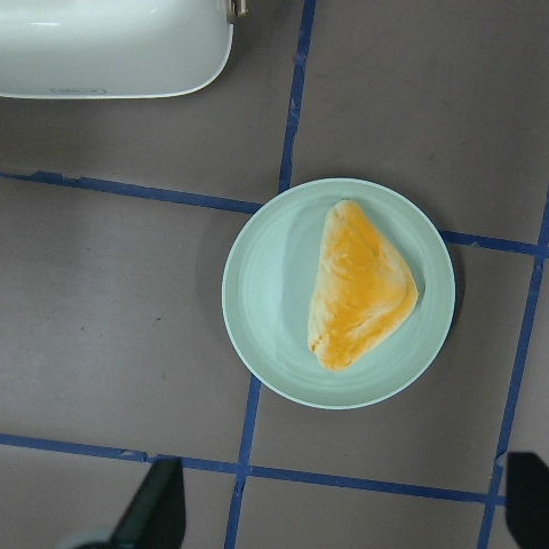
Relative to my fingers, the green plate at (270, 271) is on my left.
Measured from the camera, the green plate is four hundred sixty-seven millimetres away.
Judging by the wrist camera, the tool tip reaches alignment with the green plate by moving up.
